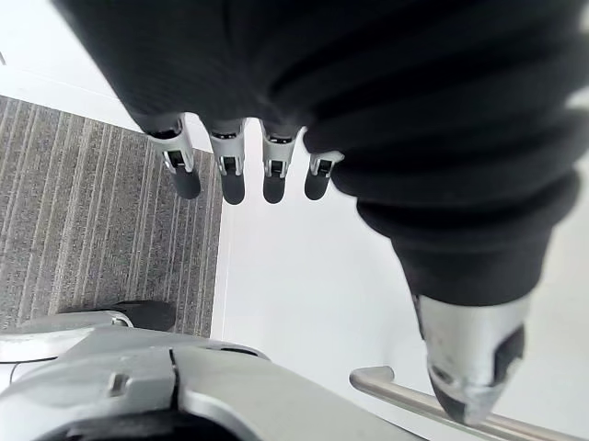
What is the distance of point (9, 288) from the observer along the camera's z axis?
456 mm

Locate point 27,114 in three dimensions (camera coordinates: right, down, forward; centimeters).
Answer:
(-48.6, -20.2, 48.5)

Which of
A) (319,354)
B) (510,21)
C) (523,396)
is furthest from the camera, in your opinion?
(319,354)

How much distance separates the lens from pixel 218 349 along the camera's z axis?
12.2cm

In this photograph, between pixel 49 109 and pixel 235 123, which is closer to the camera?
pixel 235 123

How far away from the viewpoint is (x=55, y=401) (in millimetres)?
61

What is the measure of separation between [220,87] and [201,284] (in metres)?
0.58

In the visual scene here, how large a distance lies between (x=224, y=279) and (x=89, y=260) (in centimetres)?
23.8

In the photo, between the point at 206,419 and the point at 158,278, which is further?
the point at 158,278

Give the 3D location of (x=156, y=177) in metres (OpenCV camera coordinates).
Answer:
(-0.300, -0.106, 0.574)

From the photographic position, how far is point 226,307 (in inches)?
20.52

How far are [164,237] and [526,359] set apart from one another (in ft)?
1.93

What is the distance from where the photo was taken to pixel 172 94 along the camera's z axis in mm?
73

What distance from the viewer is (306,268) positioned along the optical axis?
31.5cm

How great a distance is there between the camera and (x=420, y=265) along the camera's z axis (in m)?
0.06

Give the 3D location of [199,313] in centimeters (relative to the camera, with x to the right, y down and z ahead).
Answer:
(-21.5, 17.8, 58.1)

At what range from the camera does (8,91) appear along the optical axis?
1.527 feet

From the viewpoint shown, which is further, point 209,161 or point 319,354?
point 209,161

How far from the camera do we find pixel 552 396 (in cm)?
10.6

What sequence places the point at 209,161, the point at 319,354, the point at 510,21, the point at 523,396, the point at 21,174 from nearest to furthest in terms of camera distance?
the point at 510,21
the point at 523,396
the point at 319,354
the point at 21,174
the point at 209,161

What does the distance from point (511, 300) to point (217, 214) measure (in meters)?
0.62

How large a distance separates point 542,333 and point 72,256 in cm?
63.3

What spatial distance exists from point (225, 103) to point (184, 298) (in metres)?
0.57
